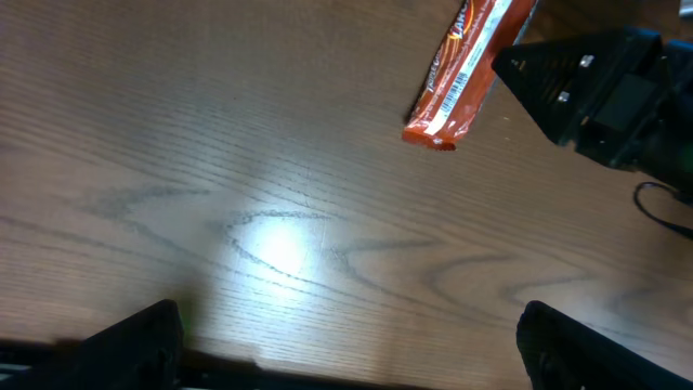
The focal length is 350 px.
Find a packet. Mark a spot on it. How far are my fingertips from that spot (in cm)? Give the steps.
Where the fingertips would meet: pixel (345, 320), depth ≈ 9.5 cm
Packet: pixel (489, 22), depth ≈ 25.1 cm
Forward = object depth - fingertip depth = 25.1 - 9.5 = 15.6 cm
Right of the fingertips ≈ 10.2 cm
Down from the fingertips ≈ -15.9 cm
Total distance = √(forward² + right² + down²) = √(15.6² + 10.2² + (-15.9)²) = 24.5 cm
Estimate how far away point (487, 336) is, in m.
0.407
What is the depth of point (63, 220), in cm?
29.8
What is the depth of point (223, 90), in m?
0.271
